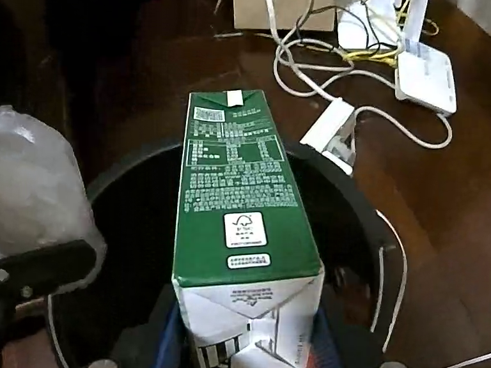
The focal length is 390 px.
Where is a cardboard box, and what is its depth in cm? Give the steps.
Location: (246, 258)
Edge pixels: (176, 235), (312, 235)
Size in pixels = 312 − 176 = 136 px
Actual size ≈ 3.6 cm
Depth = focal length × actual size ÷ size in pixels = 390 × 3.6 ÷ 136 = 10.3 cm
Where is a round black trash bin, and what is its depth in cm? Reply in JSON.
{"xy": [349, 241], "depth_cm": 28.3}
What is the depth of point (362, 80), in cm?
64.0
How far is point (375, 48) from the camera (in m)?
0.646
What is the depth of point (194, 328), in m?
0.102
